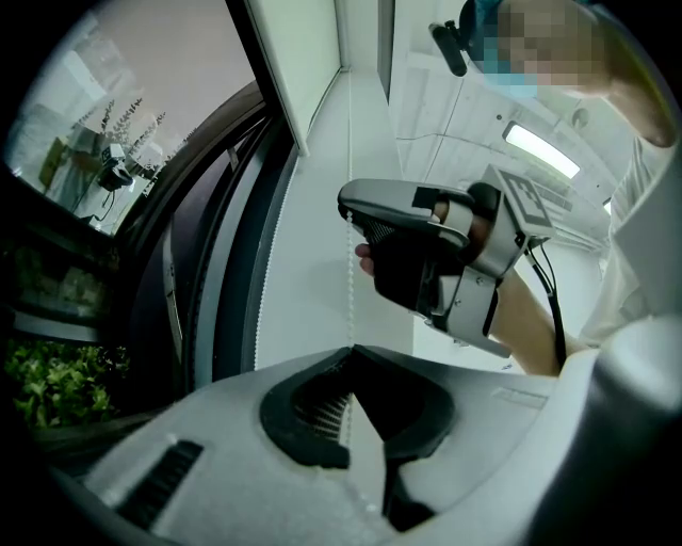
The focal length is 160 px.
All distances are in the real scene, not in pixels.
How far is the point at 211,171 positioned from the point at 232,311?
1.460ft

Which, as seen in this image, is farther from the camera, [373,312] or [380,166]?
[380,166]

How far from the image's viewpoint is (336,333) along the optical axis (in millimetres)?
216

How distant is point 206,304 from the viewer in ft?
0.542

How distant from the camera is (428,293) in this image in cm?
12.2

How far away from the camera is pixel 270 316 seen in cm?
23.0

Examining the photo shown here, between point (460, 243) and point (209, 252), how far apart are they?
269 millimetres

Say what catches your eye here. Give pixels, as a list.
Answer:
- bead chain (351,284)

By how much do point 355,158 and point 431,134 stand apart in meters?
1.475

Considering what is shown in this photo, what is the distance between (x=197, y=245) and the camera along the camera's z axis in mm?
187

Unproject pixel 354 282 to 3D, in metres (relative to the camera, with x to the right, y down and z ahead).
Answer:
(0.015, 0.014, 0.233)

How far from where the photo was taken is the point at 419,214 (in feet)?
0.312

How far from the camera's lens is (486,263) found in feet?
0.267

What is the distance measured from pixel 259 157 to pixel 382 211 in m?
0.279

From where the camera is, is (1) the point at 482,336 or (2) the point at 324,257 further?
(2) the point at 324,257

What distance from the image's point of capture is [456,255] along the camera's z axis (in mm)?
102

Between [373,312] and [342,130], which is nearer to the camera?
[373,312]

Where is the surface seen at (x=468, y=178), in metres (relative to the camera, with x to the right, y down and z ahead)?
(1.427, -1.081, 1.418)
